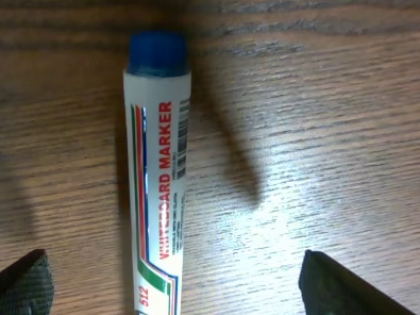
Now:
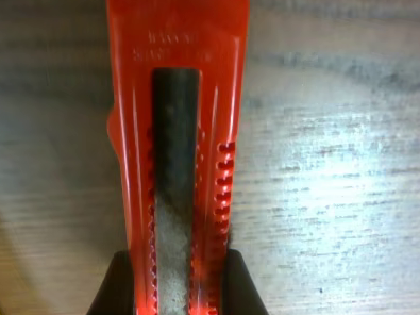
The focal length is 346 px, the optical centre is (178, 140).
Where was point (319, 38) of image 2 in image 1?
out of view
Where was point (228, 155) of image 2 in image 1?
moved
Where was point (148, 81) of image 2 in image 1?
moved
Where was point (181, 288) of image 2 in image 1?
moved
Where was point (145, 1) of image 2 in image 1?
out of view
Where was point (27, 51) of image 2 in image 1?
out of view
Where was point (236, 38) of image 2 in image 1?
moved
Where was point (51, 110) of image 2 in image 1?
out of view
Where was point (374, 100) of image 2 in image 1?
out of view
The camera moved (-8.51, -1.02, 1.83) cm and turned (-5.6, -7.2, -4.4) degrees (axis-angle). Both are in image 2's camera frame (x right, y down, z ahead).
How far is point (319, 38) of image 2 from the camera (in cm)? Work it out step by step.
Match in image 1: out of view, so can't triangulate
Depth by eye ≈ 7.0 cm
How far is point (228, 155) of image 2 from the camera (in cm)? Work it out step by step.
Match in image 1: it moved, so can't triangulate
Depth by eye ≈ 6.7 cm
